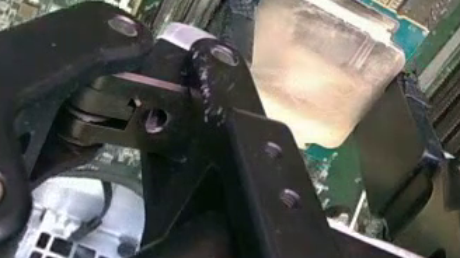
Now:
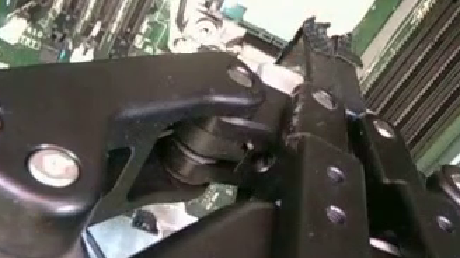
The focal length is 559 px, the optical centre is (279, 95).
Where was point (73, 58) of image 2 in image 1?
hidden
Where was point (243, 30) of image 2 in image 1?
hidden
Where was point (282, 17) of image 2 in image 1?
hidden
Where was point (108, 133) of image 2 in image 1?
on the gripper
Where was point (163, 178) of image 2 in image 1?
on the gripper
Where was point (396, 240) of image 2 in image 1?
on the gripper
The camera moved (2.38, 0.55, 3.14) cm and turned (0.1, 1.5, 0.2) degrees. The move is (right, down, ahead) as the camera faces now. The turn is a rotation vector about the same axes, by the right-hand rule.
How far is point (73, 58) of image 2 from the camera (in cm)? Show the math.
Match in image 1: hidden, so can't triangulate
Depth by eye ≈ 18.7 cm
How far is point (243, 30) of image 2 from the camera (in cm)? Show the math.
Match in image 1: hidden, so can't triangulate
Depth by eye ≈ 19.8 cm
